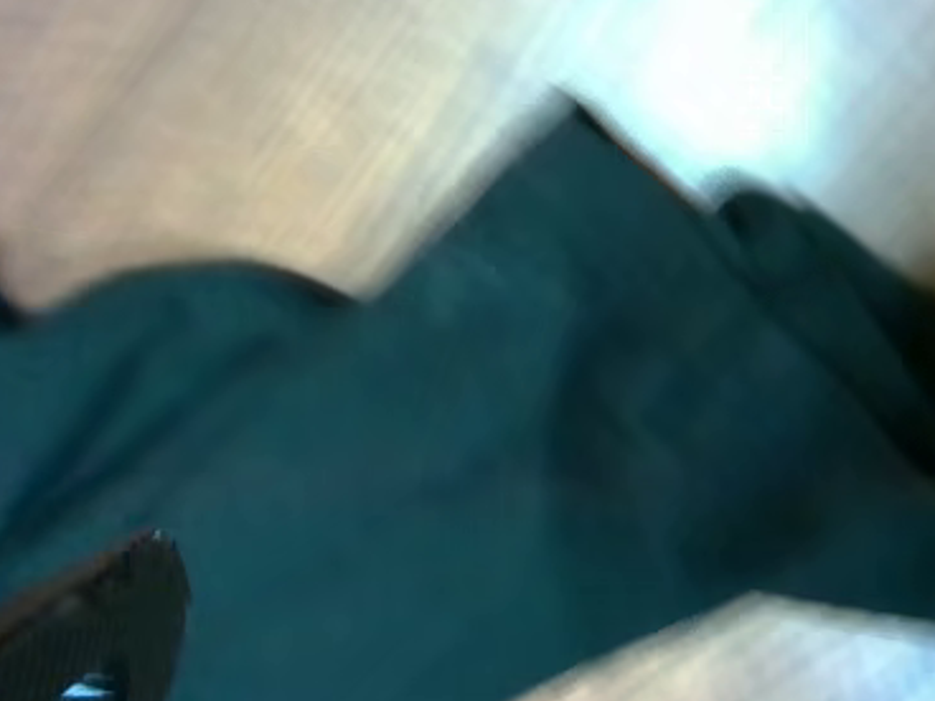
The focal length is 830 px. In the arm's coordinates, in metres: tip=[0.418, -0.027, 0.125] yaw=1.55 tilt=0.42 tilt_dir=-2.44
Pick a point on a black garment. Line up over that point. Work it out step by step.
Black garment: at (646, 415)
Where the gripper would land: (710, 348)
Offset right in the image: about -0.017 m
Offset up in the image: about -0.020 m
Image right, in the arm's axes = (cos(yaw), sin(yaw)) = (cos(1.55), sin(1.55)) = (0.021, 1.000)
Image up, in the arm's axes = (-sin(yaw), cos(yaw)) = (-1.000, 0.021)
Move = offset right * image right + offset up * image up = -0.017 * (0.021, 1.000) + (-0.020) * (-1.000, 0.021) = (0.020, -0.017) m
Target = tip + move = (0.418, -0.027) + (0.020, -0.017) = (0.438, -0.044) m
Length of the move = sqrt(0.020^2 + (-0.017)^2) = 0.026 m
Lined up before the move (within 0.02 m)? 0.026 >= 0.02, so no
